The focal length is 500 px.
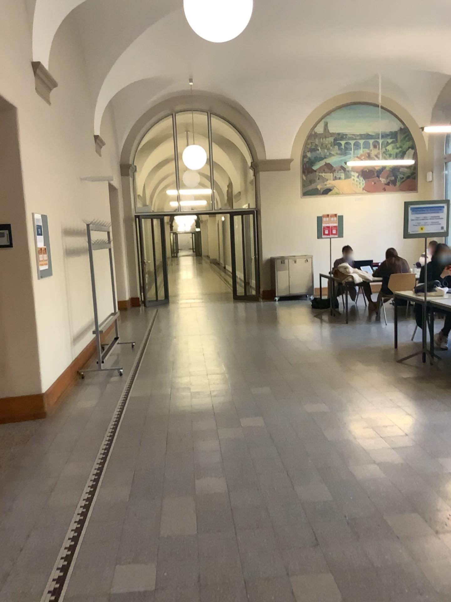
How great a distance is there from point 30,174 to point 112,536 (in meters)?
3.38

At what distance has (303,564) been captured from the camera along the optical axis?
7.63 feet

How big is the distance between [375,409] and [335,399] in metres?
0.39

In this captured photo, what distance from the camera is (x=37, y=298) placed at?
458cm

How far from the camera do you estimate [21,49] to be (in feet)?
14.2

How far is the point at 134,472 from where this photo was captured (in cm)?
330

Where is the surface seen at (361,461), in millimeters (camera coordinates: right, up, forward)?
(905, -1097, 3305)

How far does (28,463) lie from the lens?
138 inches

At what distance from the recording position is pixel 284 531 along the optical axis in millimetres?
2584

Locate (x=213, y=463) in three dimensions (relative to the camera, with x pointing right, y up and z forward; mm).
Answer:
(-73, -1137, 3377)

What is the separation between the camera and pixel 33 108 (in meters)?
4.85

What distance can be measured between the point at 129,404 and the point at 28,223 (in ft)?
6.12

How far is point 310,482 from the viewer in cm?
306

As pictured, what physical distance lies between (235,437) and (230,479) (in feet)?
2.13

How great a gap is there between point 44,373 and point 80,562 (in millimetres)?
2606

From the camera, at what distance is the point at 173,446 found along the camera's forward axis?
3.67 metres

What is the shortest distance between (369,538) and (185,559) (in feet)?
2.99

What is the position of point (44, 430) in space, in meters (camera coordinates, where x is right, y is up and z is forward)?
(-1.47, -1.11, 4.09)
